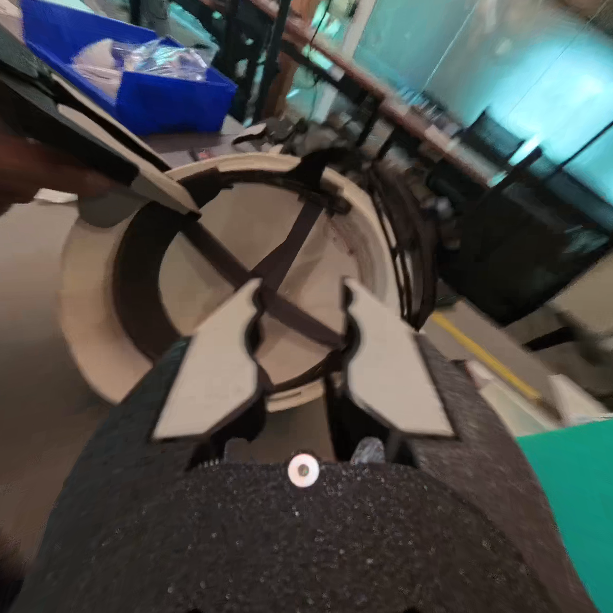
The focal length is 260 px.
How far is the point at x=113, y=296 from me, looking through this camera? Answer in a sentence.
Relative to the camera, the point at x=113, y=296 sits at a depth of 0.203 meters.

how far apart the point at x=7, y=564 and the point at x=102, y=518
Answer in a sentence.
The actual distance between the point at x=7, y=564 and the point at x=102, y=518 is close to 0.220 meters.

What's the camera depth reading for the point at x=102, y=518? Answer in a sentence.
The point at x=102, y=518 appears at a camera distance of 0.048 meters.

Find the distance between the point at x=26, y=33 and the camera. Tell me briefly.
The point at x=26, y=33 sits 0.428 meters from the camera.

